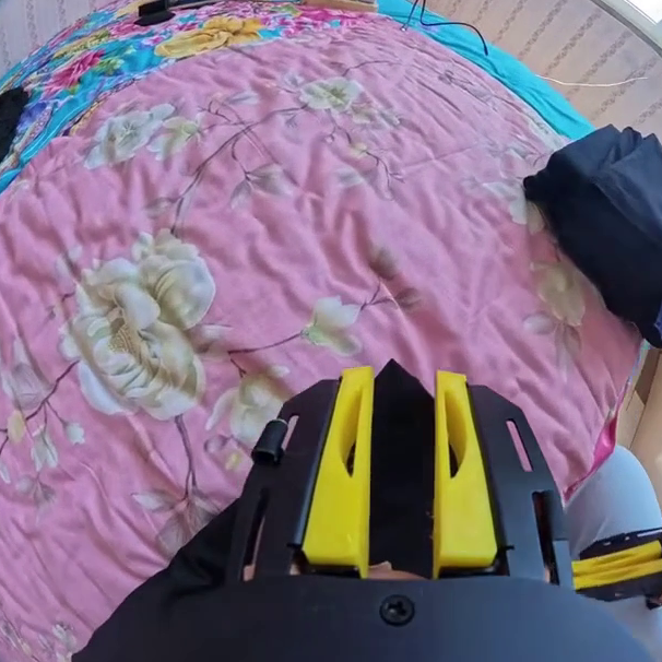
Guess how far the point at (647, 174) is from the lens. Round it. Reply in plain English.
In this image, the depth of the point at (647, 174) is roughly 24 cm.
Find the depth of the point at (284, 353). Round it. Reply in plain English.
The camera sees the point at (284, 353) at a depth of 24 cm.
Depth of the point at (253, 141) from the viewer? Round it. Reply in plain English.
The distance from the camera to the point at (253, 141) is 32 cm.
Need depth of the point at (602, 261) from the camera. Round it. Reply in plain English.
From the viewpoint of this photo, the point at (602, 261) is 28 cm away.
